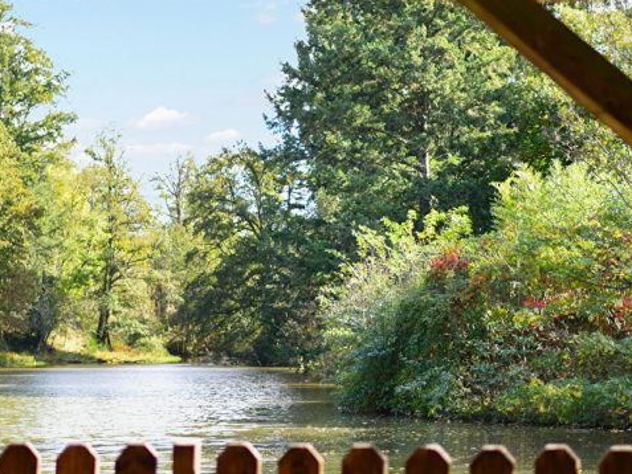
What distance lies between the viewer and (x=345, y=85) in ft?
90.1

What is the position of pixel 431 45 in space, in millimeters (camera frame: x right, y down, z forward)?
(2570, -4255, 26844)

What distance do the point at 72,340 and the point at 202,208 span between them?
559 centimetres

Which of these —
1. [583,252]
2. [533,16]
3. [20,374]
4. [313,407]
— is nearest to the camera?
[533,16]

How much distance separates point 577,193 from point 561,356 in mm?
1873

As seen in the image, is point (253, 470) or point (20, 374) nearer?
point (253, 470)

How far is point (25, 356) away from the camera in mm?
33380

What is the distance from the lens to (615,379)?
12.5 meters

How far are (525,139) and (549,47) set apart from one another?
21403 mm

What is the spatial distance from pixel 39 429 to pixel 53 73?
2579cm

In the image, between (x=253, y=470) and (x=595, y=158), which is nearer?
(x=253, y=470)

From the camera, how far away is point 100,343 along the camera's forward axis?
38.3 m

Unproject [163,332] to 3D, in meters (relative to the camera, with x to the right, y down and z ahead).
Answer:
(-4.92, 3.12, 39.21)

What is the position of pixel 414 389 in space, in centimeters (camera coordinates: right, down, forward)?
(119, 186, 1452)

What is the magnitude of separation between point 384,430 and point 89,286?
88.2 feet

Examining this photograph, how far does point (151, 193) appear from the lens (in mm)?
41783

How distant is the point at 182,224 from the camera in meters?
41.6

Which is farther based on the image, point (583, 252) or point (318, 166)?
point (318, 166)

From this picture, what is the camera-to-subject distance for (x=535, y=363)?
44.5ft

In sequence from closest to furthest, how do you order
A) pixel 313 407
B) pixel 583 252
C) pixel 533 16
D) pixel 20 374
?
pixel 533 16, pixel 583 252, pixel 313 407, pixel 20 374

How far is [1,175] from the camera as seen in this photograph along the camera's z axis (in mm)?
34057

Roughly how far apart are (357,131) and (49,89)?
13993 mm

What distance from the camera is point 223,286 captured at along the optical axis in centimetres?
3080
